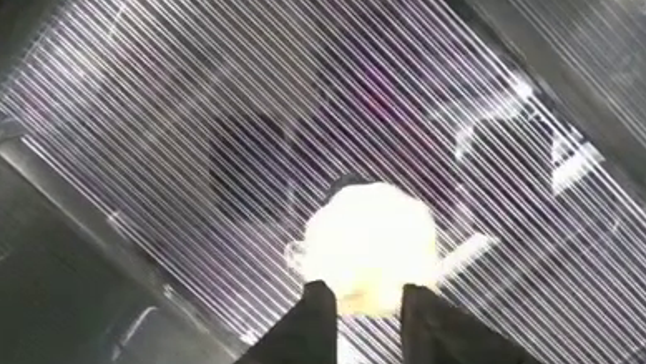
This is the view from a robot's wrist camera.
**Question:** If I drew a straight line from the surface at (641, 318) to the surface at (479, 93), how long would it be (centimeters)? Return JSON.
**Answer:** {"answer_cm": 8.9}

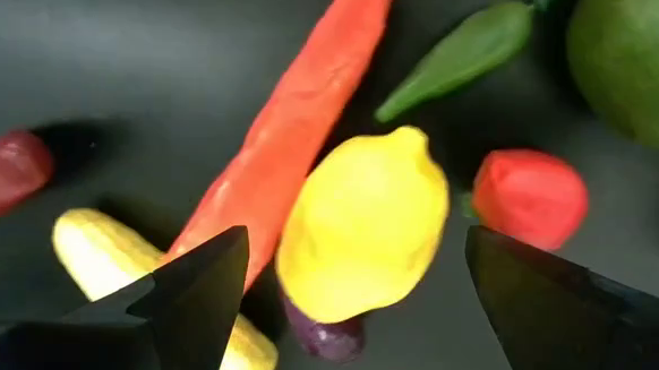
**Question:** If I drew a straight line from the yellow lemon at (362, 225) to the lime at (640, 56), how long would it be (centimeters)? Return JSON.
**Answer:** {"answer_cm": 8.0}

